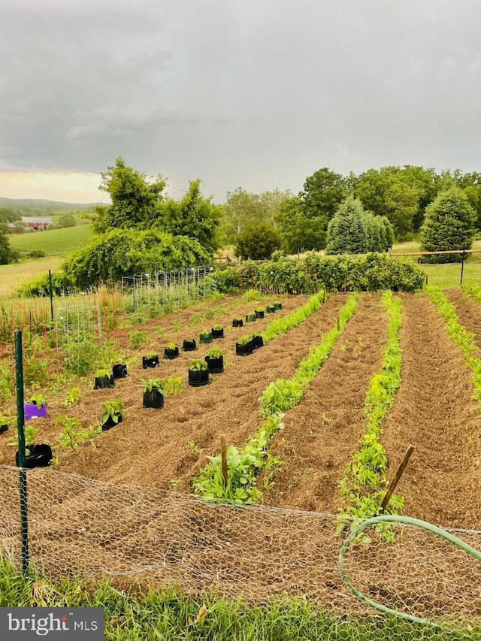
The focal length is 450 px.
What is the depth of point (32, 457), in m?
4.449
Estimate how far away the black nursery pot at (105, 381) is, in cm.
681.6
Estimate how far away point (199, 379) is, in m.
6.688
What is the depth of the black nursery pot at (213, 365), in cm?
728.5
